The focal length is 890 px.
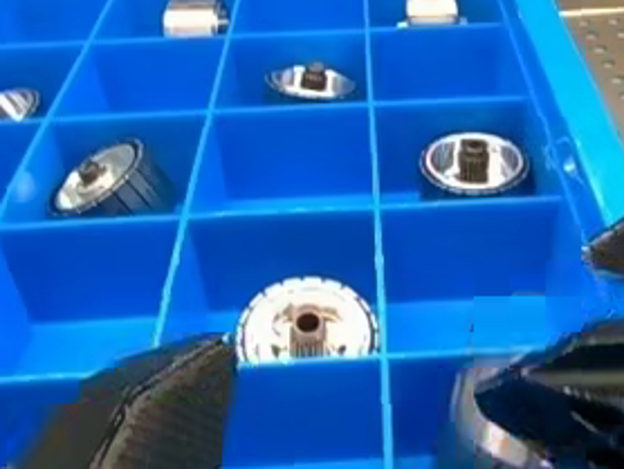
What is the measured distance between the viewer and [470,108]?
269 millimetres

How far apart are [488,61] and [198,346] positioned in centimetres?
23.8

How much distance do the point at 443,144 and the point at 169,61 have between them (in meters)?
0.11

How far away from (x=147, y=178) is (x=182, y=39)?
0.212 feet

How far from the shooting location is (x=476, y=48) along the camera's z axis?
12.20 inches

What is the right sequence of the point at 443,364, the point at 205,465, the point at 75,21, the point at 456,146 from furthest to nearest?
the point at 75,21, the point at 456,146, the point at 443,364, the point at 205,465

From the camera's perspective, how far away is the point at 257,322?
0.22 meters

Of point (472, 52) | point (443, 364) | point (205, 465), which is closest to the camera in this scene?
point (205, 465)

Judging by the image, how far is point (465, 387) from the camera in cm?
17.9

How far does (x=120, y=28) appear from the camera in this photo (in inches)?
13.64

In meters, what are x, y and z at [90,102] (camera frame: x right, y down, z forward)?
(-0.074, -0.045, 0.315)

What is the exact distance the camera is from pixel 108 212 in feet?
0.87

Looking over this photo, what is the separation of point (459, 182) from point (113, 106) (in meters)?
0.14

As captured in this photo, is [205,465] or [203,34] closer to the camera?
[205,465]

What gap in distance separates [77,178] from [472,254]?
0.12 meters

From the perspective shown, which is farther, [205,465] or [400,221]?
[400,221]

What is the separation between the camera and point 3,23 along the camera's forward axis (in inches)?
14.23

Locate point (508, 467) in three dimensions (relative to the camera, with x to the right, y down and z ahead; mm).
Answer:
(38, 45, 167)

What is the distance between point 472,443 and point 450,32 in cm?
17.5

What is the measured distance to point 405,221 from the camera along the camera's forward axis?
0.751 ft

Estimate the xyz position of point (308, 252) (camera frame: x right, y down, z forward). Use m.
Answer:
(0.000, 0.005, 0.238)

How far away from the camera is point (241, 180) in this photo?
0.29 metres
